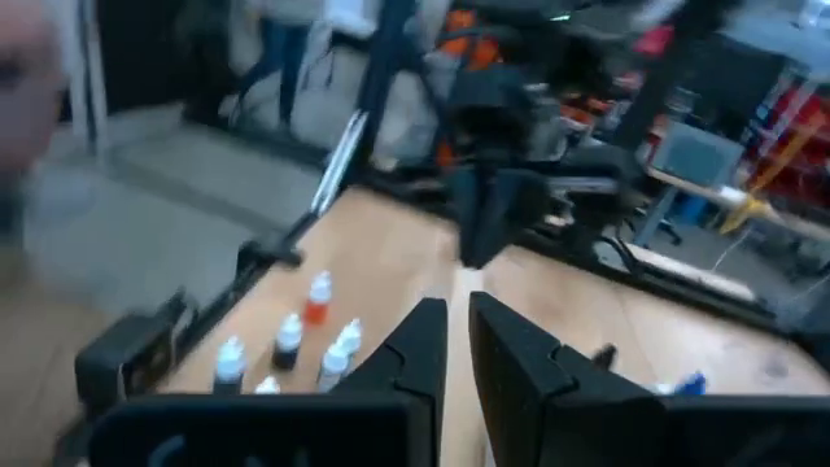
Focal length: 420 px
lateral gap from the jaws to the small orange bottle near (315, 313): left by 9.8 cm
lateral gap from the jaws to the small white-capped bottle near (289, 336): left by 10.3 cm
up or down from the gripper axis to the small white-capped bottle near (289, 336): down
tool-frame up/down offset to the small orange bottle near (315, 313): down by 13.4 cm
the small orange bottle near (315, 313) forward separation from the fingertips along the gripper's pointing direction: 22.0 cm
